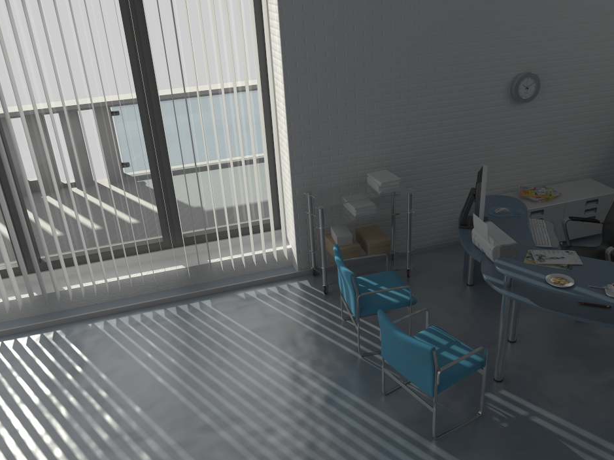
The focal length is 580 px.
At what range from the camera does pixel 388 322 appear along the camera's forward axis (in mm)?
3481

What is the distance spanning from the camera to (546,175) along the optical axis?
230 inches

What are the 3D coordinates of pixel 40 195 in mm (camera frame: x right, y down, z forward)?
(-2317, -298, 5079)

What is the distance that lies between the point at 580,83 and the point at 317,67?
2.66 metres

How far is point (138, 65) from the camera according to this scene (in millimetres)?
4820

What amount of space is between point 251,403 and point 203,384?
42cm

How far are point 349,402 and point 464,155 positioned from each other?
2731 mm

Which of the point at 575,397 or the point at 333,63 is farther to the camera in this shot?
the point at 333,63

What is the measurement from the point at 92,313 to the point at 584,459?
386cm

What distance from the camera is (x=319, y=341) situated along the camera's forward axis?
177 inches

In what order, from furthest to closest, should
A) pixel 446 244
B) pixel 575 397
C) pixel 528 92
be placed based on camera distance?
pixel 446 244
pixel 528 92
pixel 575 397

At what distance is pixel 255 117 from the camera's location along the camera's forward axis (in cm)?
535

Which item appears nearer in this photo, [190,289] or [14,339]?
[14,339]

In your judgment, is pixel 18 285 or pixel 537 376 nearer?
pixel 537 376

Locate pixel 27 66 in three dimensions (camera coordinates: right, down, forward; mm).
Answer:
(-2226, -1303, 4653)

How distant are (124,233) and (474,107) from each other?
11.3 feet

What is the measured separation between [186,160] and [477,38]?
2.80 meters

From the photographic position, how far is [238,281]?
5.42 m

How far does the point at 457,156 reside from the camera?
5440mm

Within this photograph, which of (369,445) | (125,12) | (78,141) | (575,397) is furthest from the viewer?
(78,141)

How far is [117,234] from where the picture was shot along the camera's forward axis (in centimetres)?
541

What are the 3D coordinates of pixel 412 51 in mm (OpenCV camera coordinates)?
(899, -1511, 4901)

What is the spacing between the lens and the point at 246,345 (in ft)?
14.8
